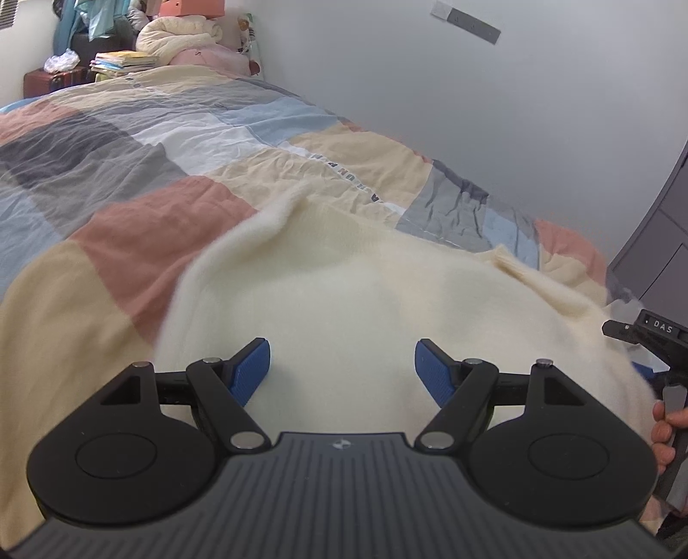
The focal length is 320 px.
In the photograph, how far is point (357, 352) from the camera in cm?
20.9

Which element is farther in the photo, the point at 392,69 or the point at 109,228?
the point at 392,69

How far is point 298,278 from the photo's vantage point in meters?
0.248

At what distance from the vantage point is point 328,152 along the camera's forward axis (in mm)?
538

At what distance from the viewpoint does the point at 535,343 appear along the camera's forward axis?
260 millimetres

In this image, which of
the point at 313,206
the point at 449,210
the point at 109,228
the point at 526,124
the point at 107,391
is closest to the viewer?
the point at 107,391

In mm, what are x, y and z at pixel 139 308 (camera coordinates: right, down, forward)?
(-151, 29, 200)

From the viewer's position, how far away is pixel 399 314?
251 millimetres

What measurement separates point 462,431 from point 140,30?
2.020 metres

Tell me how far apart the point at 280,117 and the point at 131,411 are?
0.634 meters

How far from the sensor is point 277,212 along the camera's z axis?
0.922ft

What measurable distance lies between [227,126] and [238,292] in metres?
0.404

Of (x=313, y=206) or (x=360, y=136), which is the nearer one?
(x=313, y=206)

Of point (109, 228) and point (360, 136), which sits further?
point (360, 136)

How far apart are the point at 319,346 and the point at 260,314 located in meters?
0.044

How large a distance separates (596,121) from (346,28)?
1395 mm

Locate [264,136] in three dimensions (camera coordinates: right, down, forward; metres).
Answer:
(-0.140, -0.228, 0.511)

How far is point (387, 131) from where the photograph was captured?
158.1cm

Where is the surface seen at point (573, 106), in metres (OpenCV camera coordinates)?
(1.154, -0.822, 1.172)

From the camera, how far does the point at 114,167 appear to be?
309 mm

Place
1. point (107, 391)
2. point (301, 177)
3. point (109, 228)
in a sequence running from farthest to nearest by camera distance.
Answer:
point (301, 177) > point (109, 228) > point (107, 391)

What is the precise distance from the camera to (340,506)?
0.141 feet

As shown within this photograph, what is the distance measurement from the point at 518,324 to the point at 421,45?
1.567m
